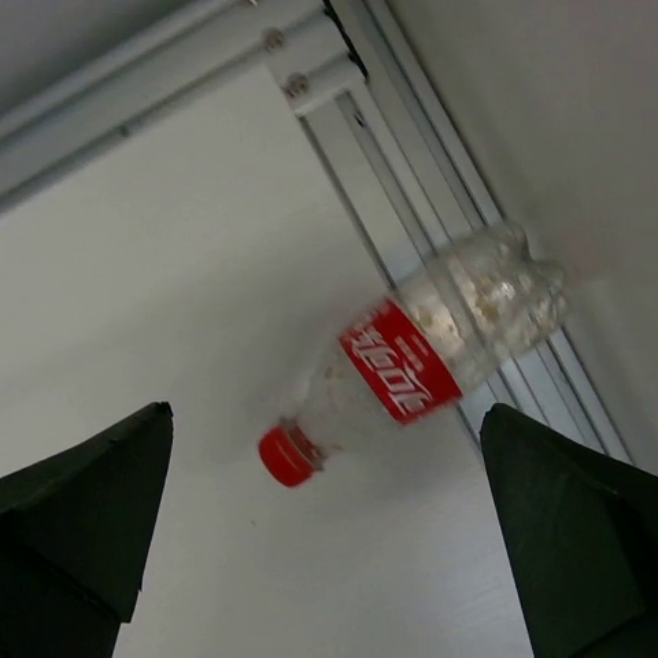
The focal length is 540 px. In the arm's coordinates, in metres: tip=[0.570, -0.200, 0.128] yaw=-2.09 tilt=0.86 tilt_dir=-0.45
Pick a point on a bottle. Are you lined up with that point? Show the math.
Bottle: at (480, 302)
Spot straight below the gripper: (346, 385)
Gap right in the image: about 0.058 m
Gap up in the image: about 0.035 m
Image right, in the arm's axes = (cos(yaw), sin(yaw)) = (cos(-2.09), sin(-2.09)) = (-0.496, -0.868)
Image up, in the arm's axes = (-sin(yaw), cos(yaw)) = (0.868, -0.496)
Move = gap right * image right + gap up * image up = 0.058 * (-0.496, -0.868) + 0.035 * (0.868, -0.496) = (0.002, -0.068) m
Goal = tip + move = (0.570, -0.200) + (0.002, -0.068) = (0.572, -0.268) m
Length of the move = sqrt(0.002^2 + (-0.068)^2) = 0.068 m
Lined up (within 0.02 m)? 0.068 >= 0.02, so no
